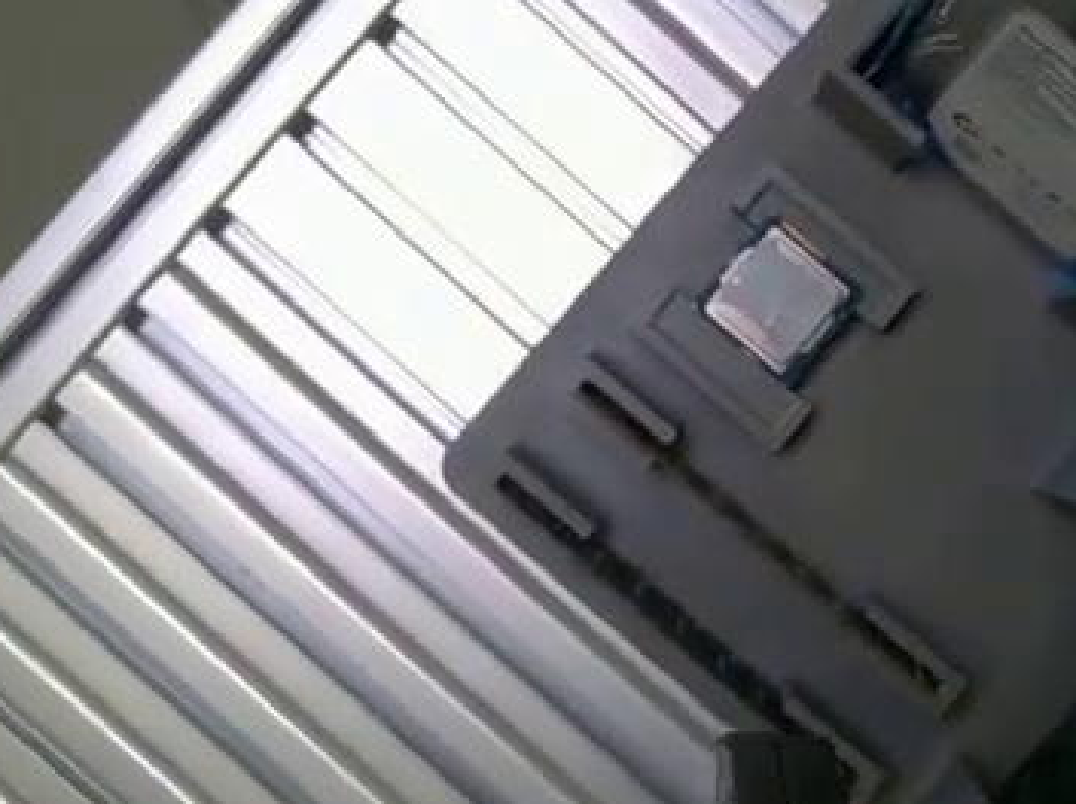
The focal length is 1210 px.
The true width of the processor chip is 35 mm.
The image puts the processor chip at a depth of 350 mm.
